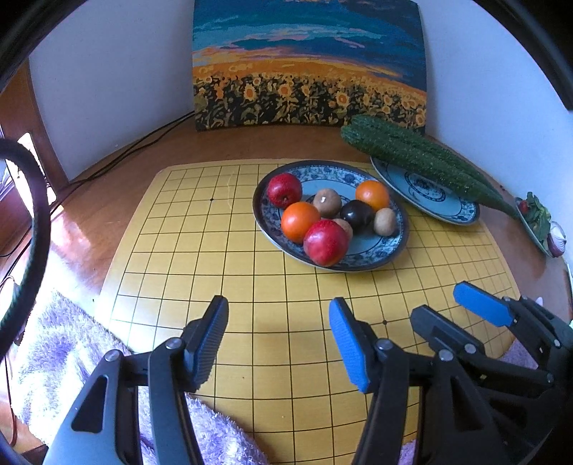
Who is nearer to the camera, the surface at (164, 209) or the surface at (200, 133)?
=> The surface at (164, 209)
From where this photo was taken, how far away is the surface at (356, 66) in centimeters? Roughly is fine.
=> Approximately 30 cm
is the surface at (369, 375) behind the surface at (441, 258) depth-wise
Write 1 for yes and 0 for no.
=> 0
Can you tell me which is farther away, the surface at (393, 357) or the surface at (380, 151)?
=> The surface at (380, 151)
